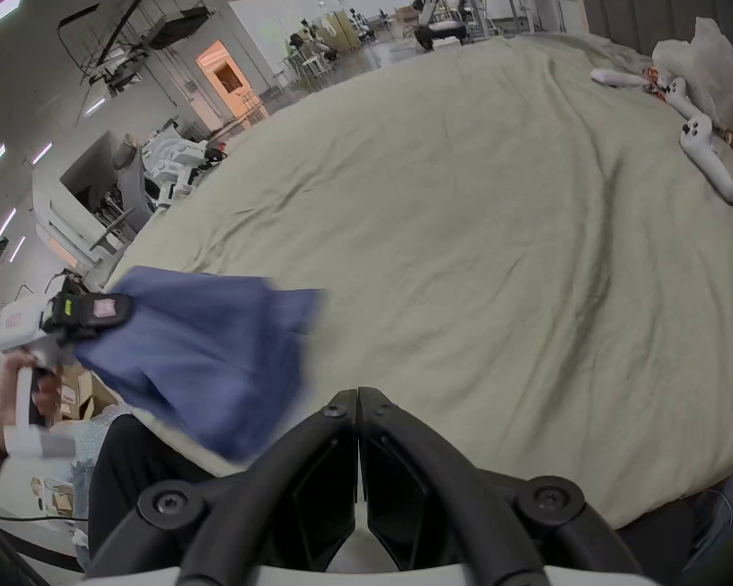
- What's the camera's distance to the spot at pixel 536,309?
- 15.9 cm
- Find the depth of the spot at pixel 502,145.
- 25.7 cm
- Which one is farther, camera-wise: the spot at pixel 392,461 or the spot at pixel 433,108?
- the spot at pixel 433,108
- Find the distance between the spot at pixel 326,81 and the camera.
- 350.4 cm
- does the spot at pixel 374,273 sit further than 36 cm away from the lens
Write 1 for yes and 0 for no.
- 0
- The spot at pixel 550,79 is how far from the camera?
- 29.9 cm
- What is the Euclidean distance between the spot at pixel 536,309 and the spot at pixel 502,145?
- 21.2 cm
